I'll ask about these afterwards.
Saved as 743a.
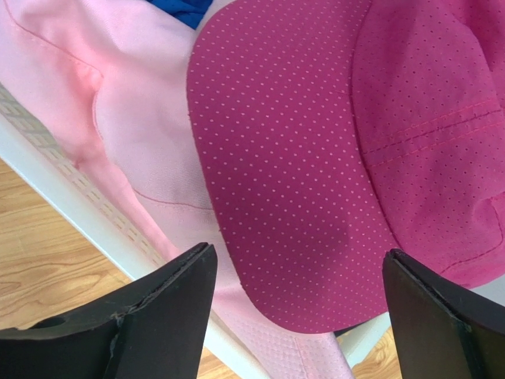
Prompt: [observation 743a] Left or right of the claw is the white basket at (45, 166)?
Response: left

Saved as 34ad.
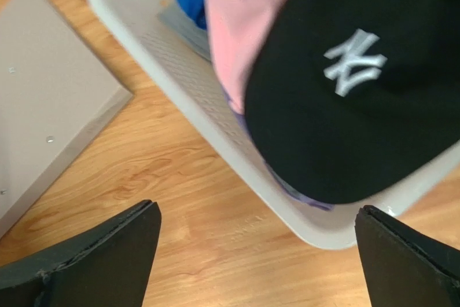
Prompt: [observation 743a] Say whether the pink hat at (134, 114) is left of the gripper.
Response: yes

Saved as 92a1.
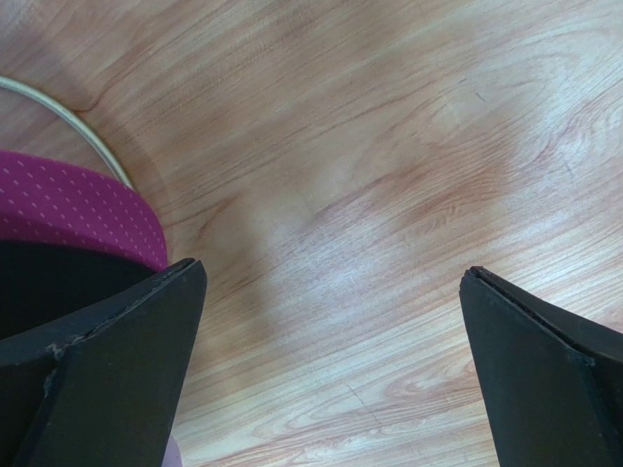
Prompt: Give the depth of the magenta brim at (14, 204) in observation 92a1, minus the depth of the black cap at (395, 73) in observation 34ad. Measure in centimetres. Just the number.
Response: -8.7

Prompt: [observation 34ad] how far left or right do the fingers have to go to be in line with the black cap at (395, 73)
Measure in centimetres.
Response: right 8.1

